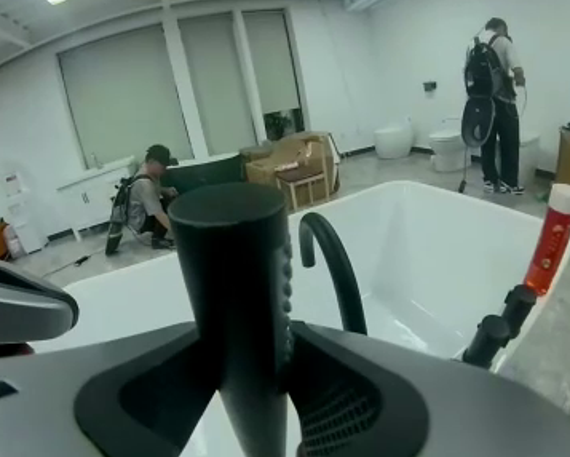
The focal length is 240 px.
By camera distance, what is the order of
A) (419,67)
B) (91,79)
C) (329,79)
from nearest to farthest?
(91,79), (419,67), (329,79)

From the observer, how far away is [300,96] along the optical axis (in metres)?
3.47

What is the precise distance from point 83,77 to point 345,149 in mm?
4213

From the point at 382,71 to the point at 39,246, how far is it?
6.10m

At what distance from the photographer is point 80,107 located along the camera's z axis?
2.37 metres

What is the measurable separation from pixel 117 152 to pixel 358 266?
3.42 m

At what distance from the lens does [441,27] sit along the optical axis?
224.9cm

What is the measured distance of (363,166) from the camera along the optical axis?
11.199 ft

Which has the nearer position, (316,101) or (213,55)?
(213,55)

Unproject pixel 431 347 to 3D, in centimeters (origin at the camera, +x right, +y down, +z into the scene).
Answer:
(53.0, 43.3, 77.5)

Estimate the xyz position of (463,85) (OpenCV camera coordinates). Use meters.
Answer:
(2.351, -1.751, 2.423)

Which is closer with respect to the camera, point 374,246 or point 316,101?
point 374,246

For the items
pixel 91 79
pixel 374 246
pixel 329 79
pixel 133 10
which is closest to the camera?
pixel 374 246

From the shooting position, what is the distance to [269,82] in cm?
323.6

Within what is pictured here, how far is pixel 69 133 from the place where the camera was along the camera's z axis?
7.795 feet

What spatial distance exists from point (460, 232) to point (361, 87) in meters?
3.77

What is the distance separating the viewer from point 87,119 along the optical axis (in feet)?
8.08

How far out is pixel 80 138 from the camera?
8.257 ft

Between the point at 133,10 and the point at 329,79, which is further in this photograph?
the point at 329,79

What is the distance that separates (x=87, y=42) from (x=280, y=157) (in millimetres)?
3118

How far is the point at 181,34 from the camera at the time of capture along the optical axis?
8.278 ft

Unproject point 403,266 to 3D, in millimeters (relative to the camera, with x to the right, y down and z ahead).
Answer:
(502, 165, 987)

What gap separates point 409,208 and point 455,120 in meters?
2.56
